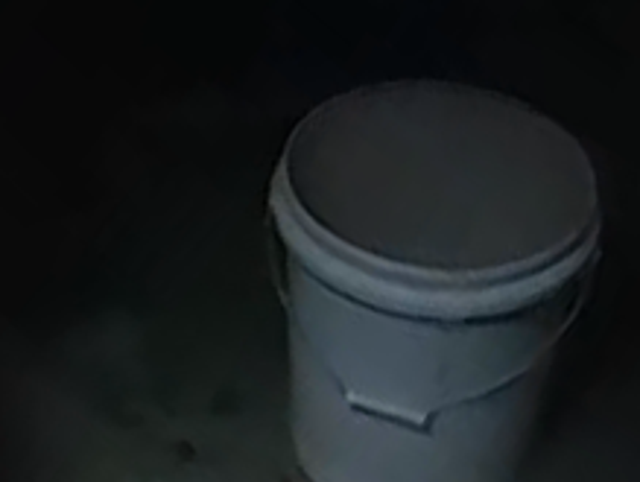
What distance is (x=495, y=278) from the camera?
1471mm

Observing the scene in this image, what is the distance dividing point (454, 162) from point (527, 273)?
0.621 feet

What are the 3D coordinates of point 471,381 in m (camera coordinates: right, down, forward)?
(0.139, 0.129, 1.535)

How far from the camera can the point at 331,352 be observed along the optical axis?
1590mm

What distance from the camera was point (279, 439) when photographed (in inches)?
68.80

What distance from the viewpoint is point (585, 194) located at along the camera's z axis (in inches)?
64.02

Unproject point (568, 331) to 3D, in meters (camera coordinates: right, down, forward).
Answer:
(0.226, 0.082, 1.524)

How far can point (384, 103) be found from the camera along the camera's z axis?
164.3cm

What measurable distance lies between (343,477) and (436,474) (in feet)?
0.36

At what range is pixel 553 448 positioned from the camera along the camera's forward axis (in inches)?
61.06

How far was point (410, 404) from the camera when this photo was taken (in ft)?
5.17

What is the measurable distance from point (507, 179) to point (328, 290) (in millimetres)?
226

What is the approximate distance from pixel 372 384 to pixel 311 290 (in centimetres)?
11.0

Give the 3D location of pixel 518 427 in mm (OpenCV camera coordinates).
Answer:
(184, 174, 1559)

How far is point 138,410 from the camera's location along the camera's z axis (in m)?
1.75

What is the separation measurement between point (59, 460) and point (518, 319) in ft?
1.65

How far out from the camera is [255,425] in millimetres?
1753
